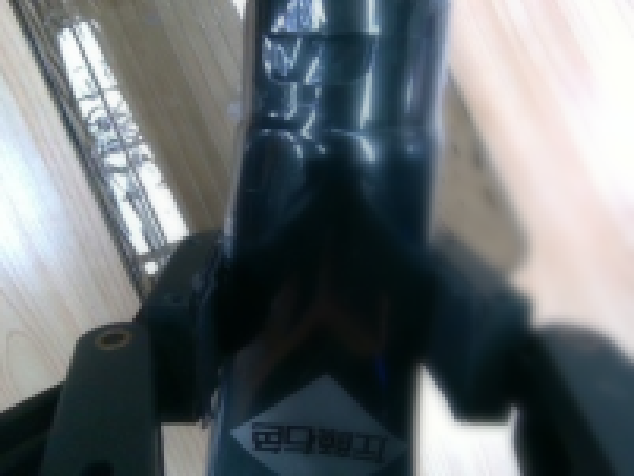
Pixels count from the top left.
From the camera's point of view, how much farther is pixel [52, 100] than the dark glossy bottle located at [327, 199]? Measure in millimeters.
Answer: Something like 163 mm.
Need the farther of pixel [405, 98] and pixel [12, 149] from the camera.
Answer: Pixel [12, 149] is farther.
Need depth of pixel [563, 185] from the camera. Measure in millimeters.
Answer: Roughly 263 mm.
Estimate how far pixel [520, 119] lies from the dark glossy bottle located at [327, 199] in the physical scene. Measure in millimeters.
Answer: It's about 229 mm.
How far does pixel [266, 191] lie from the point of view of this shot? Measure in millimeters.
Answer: 75 mm or so.
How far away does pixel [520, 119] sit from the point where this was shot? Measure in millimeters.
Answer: The depth is 261 mm.
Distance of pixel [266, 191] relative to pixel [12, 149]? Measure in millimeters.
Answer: Around 235 mm.
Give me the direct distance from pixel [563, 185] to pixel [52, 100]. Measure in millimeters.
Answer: Around 302 mm, point to point.
